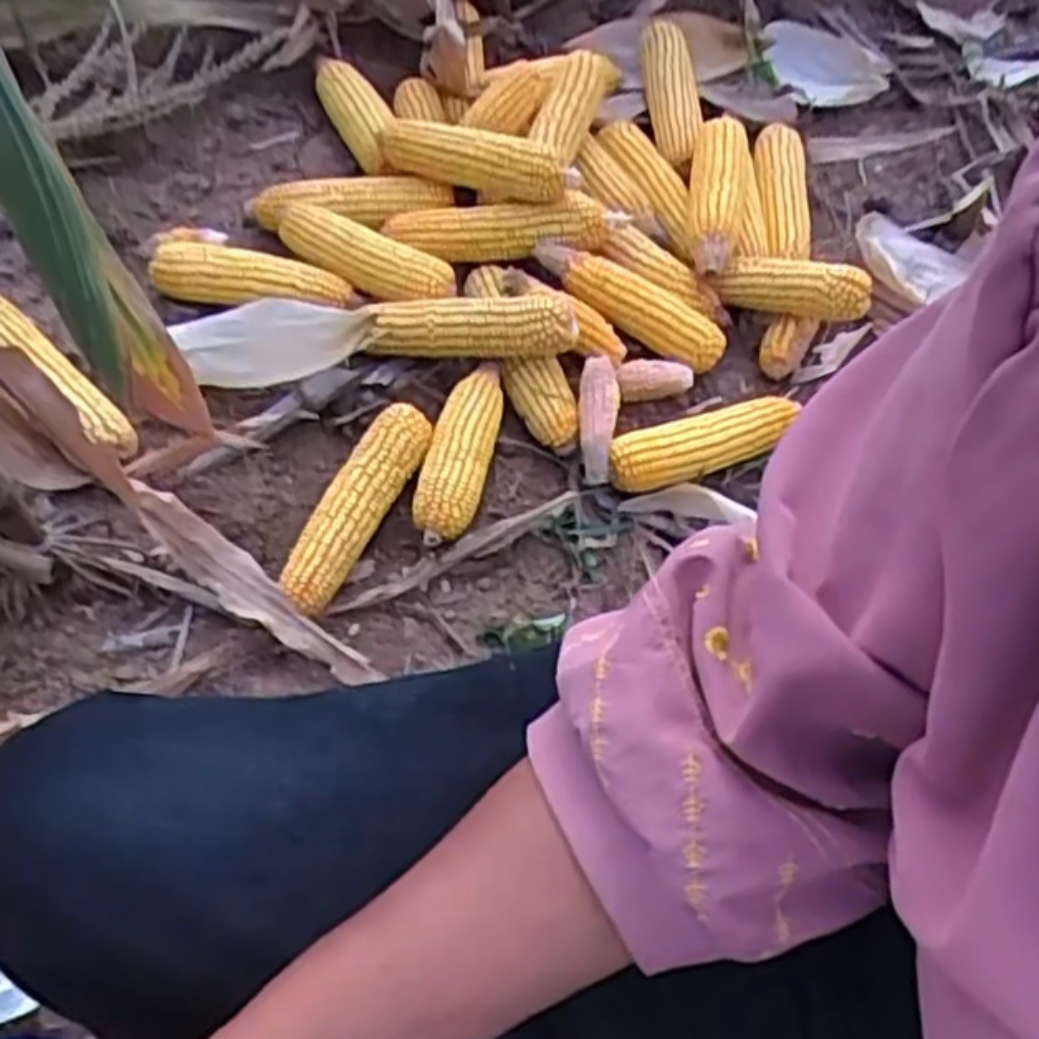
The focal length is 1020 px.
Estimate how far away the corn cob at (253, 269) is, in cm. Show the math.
Edge pixels: (147, 269), (355, 291)
Physical span ≈ 20.0 cm
Span in the image = sqrt((355 - 147)^2 + (291 - 269)^2) = 209 px
Distance = focal length * physical span / span in the image = 1020 * 20.0 / 209 = 97.6 cm
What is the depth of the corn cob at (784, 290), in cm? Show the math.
Edge pixels: (714, 281), (871, 296)
Physical span ≈ 15.4 cm
Span in the image = sqrt((871 - 714)^2 + (296 - 281)^2) = 158 px
Distance = focal length * physical span / span in the image = 1020 * 15.4 / 158 = 99.4 cm
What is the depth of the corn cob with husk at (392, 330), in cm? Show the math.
Edge pixels: (180, 353), (573, 309)
Physical span ≈ 35.2 cm
Span in the image = sqrt((573 - 180)^2 + (353 - 309)^2) = 395 px
Distance = focal length * physical span / span in the image = 1020 * 35.2 / 395 = 90.9 cm
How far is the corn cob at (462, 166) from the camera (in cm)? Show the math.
Edge pixels: (378, 138), (568, 178)
Physical span ≈ 19.1 cm
Span in the image = sqrt((568 - 378)^2 + (178 - 138)^2) = 194 px
Distance = focal length * physical span / span in the image = 1020 * 19.1 / 194 = 100.4 cm
